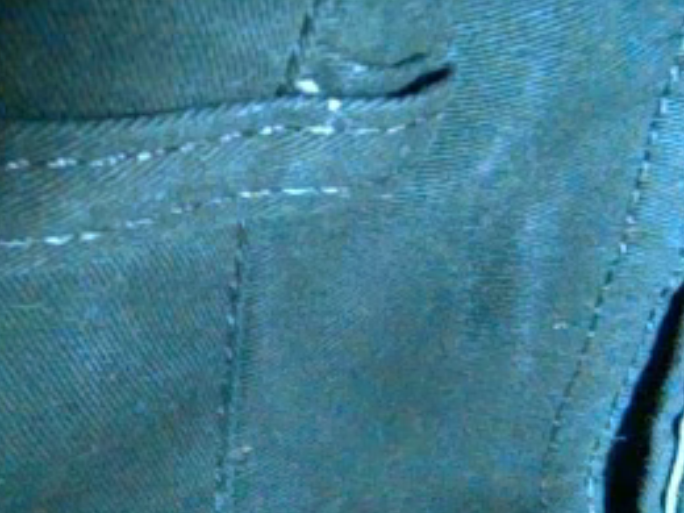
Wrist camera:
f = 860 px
Q: Please report the distance between the lens and the spot at (88,459). Use centimeters.
A: ~8.6 centimeters
Q: Need depth of the spot at (235,311) from the camera. Use centimeters.
A: ~9.1 centimeters
Q: distance from camera to the spot at (545,69) (centimeters)?
A: ~10.0 centimeters
Q: I'd like the distance from the camera to the spot at (466,282). Use centimeters.
A: ~10.2 centimeters
Q: Less than 6 centimeters from the camera: is that where the spot at (580,309) is?
A: no
Q: What is the distance between the camera and the spot at (11,248) (centimeters)?
A: ~7.8 centimeters
